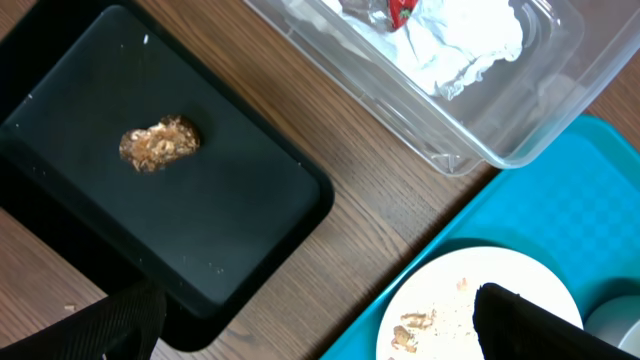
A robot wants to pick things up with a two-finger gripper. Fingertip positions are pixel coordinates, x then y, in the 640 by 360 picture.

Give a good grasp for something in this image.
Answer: [[153, 115], [176, 175]]

